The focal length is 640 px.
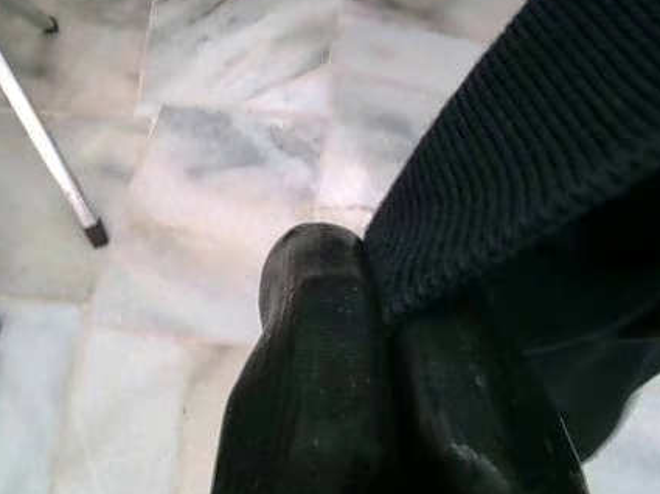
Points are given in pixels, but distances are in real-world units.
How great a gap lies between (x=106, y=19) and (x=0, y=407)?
0.61 metres

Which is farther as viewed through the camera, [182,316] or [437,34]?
[437,34]

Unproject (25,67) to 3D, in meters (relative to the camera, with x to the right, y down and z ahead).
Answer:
(-0.479, -0.282, 0.964)

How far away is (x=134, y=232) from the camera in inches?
32.60

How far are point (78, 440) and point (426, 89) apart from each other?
25.05 inches

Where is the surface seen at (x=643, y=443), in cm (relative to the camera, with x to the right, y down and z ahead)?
(34.1, 21.3, 69.5)

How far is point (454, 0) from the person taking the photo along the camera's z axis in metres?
0.96

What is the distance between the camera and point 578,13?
0.06 m

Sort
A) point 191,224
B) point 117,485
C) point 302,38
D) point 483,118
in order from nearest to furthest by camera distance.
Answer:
point 483,118 → point 117,485 → point 191,224 → point 302,38

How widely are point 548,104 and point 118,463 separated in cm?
73.9

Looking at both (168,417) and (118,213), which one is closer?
(168,417)

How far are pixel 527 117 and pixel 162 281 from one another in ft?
2.53

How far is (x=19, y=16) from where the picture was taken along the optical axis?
3.021 feet

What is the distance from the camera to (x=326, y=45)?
0.94 meters

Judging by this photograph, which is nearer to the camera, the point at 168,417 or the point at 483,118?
the point at 483,118

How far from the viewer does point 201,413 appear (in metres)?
0.72

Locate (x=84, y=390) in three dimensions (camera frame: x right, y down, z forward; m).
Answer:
(-0.288, 0.168, 0.743)

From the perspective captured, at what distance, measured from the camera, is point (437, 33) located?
931mm

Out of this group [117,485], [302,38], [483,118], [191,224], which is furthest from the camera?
[302,38]

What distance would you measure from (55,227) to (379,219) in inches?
33.41

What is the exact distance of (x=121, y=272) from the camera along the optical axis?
802mm

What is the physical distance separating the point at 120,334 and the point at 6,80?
1.078 ft

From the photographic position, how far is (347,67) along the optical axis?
0.92 m
